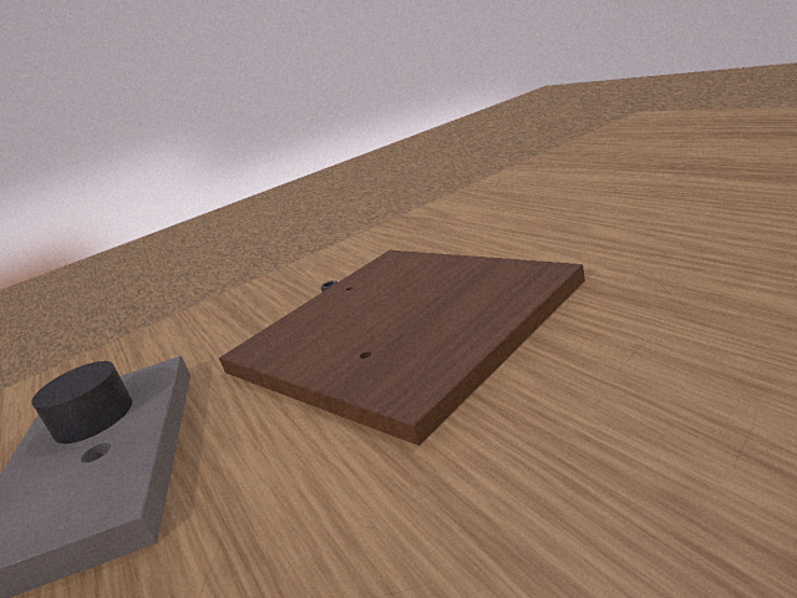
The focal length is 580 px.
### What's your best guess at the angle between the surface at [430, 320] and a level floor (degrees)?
0

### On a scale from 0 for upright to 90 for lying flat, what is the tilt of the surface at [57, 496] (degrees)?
90

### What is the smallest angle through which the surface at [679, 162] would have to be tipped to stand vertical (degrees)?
90

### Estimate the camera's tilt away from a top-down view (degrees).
66

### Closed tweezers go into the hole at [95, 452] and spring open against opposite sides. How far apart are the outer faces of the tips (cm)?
1.2

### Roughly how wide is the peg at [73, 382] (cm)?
3.4

